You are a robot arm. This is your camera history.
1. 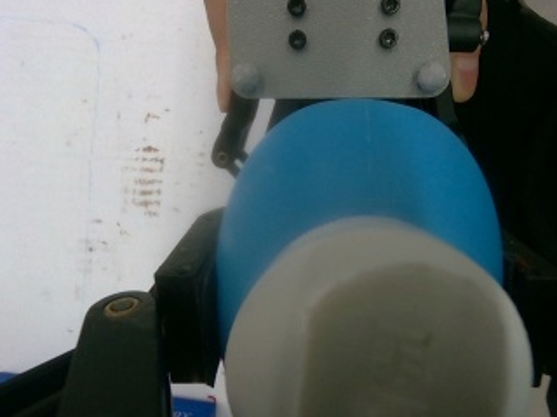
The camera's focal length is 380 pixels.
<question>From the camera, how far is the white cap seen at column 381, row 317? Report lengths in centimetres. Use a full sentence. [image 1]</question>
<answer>The camera sees the white cap seen at column 381, row 317 at a depth of 5.6 cm.</answer>
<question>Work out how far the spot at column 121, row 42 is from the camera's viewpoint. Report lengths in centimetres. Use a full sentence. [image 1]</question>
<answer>From the lens, the spot at column 121, row 42 is about 39.3 cm away.</answer>
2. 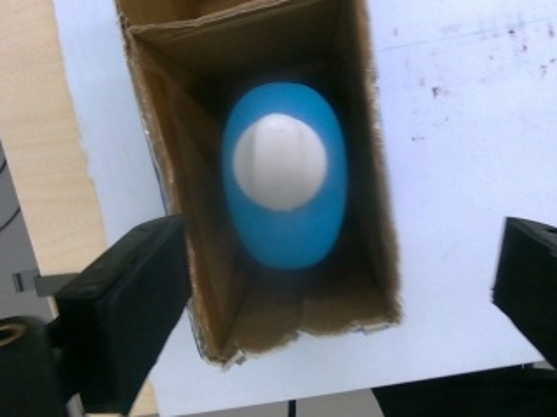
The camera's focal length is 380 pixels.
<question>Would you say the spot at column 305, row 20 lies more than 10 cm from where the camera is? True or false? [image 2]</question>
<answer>true</answer>
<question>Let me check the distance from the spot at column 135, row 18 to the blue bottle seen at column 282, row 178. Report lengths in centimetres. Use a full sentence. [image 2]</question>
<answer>The straight-line distance between the spot at column 135, row 18 and the blue bottle seen at column 282, row 178 is 10.2 cm.</answer>
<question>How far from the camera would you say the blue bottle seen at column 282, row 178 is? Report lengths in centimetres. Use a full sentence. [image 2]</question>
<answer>Along the camera's viewing axis, the blue bottle seen at column 282, row 178 is 12.8 cm out.</answer>
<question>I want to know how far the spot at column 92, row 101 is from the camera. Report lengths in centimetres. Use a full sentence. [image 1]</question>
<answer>The z-distance from the camera to the spot at column 92, row 101 is 40.0 cm.</answer>
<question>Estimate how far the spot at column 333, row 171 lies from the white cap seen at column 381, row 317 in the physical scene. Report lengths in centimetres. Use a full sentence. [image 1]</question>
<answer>The white cap seen at column 381, row 317 and the spot at column 333, row 171 are 3.3 cm apart.</answer>
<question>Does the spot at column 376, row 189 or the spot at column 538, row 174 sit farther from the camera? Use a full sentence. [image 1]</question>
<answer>Measured from the camera, the farther of the spot at column 376, row 189 and the spot at column 538, row 174 is the spot at column 538, row 174.</answer>
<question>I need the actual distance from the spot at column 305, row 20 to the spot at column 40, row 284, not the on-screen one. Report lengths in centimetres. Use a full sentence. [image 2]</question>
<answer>From the spot at column 305, row 20 to the spot at column 40, row 284 it is 35.4 cm.</answer>
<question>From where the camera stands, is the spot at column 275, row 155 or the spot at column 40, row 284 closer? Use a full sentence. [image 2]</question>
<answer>Measured from the camera, the closer of the spot at column 275, row 155 and the spot at column 40, row 284 is the spot at column 275, row 155.</answer>
